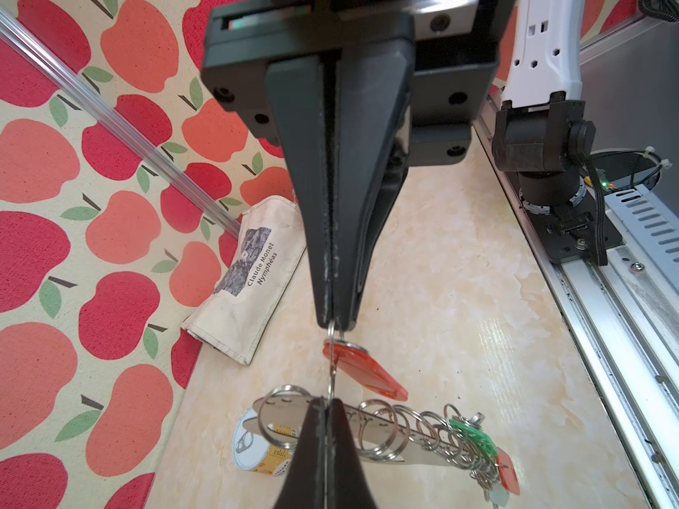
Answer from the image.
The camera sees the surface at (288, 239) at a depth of 66.1 centimetres.
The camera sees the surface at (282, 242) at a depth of 65.2 centimetres.
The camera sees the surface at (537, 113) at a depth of 31.1 centimetres.
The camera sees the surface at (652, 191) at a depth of 35.3 centimetres.
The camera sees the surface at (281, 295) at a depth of 62.2 centimetres.
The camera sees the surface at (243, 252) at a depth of 65.1 centimetres.
